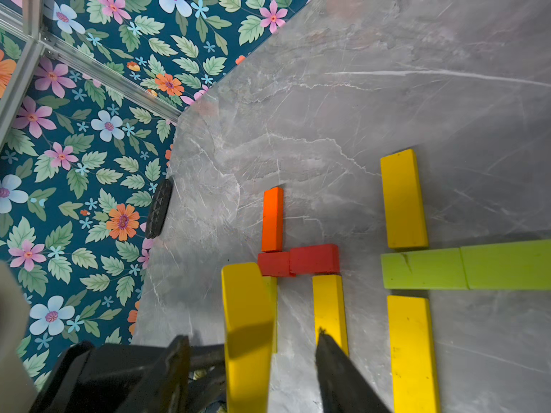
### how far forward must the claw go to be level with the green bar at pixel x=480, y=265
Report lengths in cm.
8.3 cm.

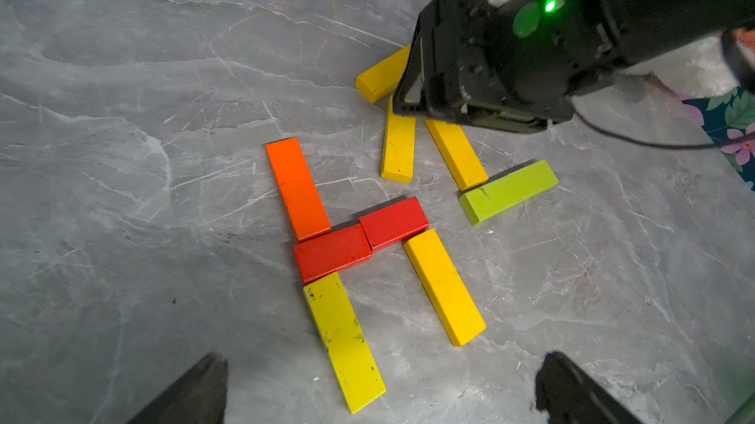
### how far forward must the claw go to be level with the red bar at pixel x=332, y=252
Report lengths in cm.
15.1 cm.

